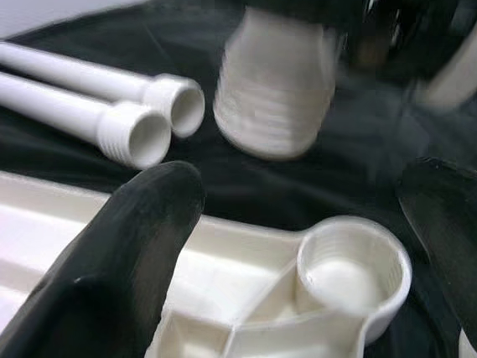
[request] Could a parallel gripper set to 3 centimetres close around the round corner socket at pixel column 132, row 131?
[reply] No.
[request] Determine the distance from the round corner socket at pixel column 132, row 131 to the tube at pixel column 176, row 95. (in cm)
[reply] Estimated: 4.6 centimetres.
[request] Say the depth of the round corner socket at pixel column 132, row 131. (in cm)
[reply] I'd estimate 23.3 centimetres.
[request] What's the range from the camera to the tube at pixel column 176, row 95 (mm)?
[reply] Depth: 261 millimetres.
